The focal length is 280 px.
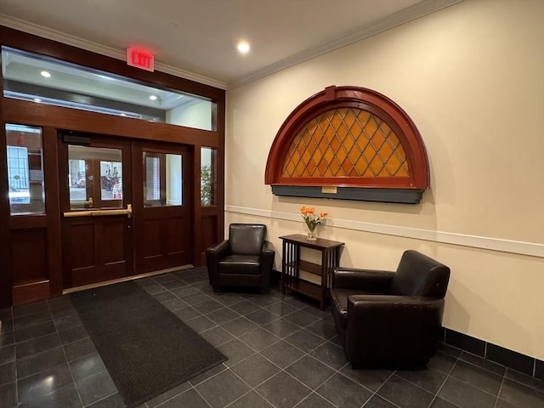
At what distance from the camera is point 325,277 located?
3.26 meters

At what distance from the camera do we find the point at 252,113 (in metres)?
4.50

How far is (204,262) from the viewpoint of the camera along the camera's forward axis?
16.0ft

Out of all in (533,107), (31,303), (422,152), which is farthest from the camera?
(31,303)

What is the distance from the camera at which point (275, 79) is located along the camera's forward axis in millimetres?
4117

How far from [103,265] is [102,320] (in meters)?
1.26

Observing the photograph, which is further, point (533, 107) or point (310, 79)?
point (310, 79)

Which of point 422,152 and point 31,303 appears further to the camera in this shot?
point 31,303

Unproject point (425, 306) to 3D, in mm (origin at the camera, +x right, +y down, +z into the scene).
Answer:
(1184, 790, 2141)

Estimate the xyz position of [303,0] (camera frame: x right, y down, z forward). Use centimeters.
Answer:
(29, -193, 263)

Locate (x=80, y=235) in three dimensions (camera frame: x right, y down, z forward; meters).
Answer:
(-2.60, 0.43, 3.77)

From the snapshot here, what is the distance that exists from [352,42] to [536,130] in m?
2.02

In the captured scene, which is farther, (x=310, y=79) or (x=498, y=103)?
(x=310, y=79)

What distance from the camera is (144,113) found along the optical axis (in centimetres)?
429

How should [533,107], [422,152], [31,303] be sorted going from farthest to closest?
[31,303] → [422,152] → [533,107]

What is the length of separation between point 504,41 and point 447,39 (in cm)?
44

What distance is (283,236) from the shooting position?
3826 mm

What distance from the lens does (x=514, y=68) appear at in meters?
2.20

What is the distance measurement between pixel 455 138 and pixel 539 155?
59cm

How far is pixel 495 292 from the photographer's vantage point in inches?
92.0

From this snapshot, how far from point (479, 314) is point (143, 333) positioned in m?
3.11

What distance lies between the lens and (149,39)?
340 centimetres

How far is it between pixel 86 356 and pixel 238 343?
1.28 m
